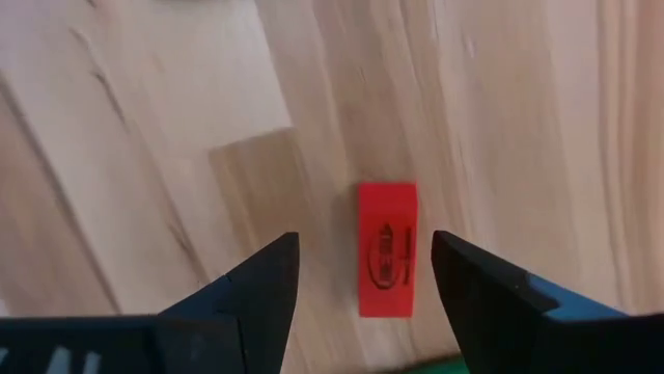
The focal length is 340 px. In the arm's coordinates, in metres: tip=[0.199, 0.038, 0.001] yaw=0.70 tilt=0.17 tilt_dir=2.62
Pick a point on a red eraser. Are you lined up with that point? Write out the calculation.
Red eraser: pixel (389, 247)
Spot straight below the gripper: (369, 234)
Error right in the image ≈ 0.007 m
Error up in the image ≈ -0.004 m
Image right, in the arm's axes = (cos(yaw), sin(yaw)) = (cos(0.70), sin(0.70)) = (0.765, 0.644)
Image up, in the arm's axes = (-sin(yaw), cos(yaw)) = (-0.644, 0.765)
Move = error right * image right + error up * image up = 0.007 * (0.765, 0.644) + (-0.004) * (-0.644, 0.765) = (0.008, 0.001) m
Target = tip + move = (0.199, 0.038) + (0.008, 0.001) = (0.207, 0.039) m
Distance to move = sqrt(0.008^2 + 0.001^2) = 0.008 m
Lined up (within 0.02 m)? 0.008 < 0.02, so yes
